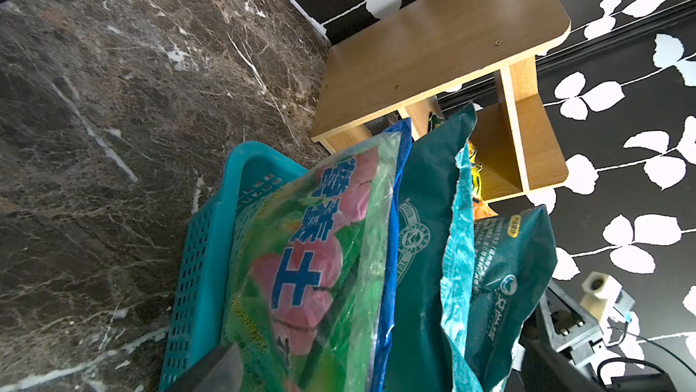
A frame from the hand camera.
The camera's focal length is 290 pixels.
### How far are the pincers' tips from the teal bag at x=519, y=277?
14cm.

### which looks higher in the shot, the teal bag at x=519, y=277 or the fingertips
The teal bag at x=519, y=277 is higher in the shot.

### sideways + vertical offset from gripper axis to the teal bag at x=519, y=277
Move 9cm to the right and 5cm down.

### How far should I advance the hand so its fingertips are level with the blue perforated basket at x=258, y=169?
Around 17cm to go.

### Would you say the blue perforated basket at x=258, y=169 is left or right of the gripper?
Going by the photo, left.

